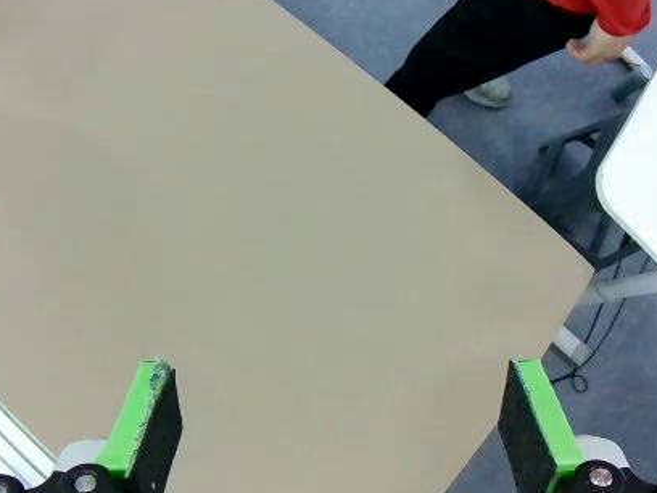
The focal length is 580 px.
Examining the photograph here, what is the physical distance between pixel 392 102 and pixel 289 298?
27.6 centimetres

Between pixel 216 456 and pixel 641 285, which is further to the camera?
pixel 641 285

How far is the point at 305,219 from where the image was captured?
0.678 metres

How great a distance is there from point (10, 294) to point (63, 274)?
0.238 ft

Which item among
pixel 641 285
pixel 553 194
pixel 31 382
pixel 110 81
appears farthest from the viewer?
pixel 553 194

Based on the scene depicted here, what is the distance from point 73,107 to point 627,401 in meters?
1.728

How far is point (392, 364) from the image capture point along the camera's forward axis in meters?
0.665

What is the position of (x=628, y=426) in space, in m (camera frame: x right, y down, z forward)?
(0.951, 0.575, 1.625)

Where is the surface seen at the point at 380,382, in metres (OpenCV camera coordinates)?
(0.060, 0.157, 0.660)

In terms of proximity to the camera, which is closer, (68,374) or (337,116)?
(68,374)

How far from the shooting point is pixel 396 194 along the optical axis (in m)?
0.699

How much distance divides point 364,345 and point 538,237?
265 millimetres

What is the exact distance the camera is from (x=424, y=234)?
695 millimetres

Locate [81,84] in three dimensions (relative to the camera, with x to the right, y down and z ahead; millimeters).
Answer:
(-310, -201, 667)

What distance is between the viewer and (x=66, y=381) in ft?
2.004

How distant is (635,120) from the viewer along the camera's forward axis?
766 millimetres

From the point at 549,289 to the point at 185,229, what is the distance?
45.5cm

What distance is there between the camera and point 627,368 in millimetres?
1656

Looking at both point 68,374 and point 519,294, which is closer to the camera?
point 68,374

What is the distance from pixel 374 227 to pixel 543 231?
22.6 centimetres

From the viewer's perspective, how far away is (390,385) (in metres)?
0.660

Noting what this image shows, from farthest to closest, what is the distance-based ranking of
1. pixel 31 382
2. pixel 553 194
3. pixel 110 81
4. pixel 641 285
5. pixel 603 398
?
pixel 603 398
pixel 553 194
pixel 641 285
pixel 110 81
pixel 31 382

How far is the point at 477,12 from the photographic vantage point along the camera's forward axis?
0.930 meters
